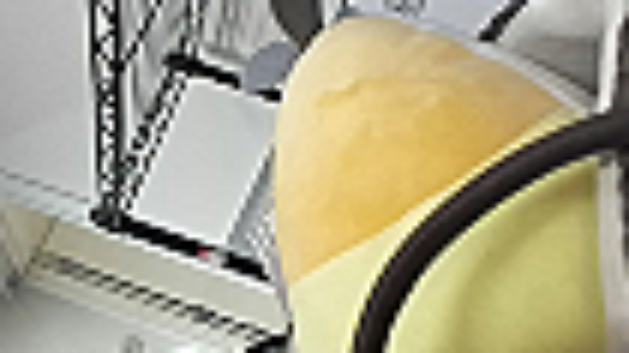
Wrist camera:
**Question:** What's the distance to pixel (x=44, y=98) from the camera position (centimetres)? Digits only.
**Answer:** 118.1

**Question:** Need the camera-distance difference: pixel (x=80, y=242) minus pixel (x=14, y=80). Report lengths in centimetres. Digits only.
**Answer:** 145.5

**Question:** Can you tell me whether pixel (x=86, y=200) or pixel (x=212, y=8) is closer to the camera?
**Answer:** pixel (x=212, y=8)

**Question:** How far away does pixel (x=146, y=308) sit from the point where this was shot (centimetres)? Digits only.
**Answer:** 259.3

**Question:** What's the distance from my viewpoint to pixel (x=2, y=56) (centimetres)? Digits only.
**Answer:** 107.8

**Question:** Straight-line distance, pixel (x=212, y=8) to pixel (x=80, y=242) (centimetres)? Digits only.
**Answer:** 213.8

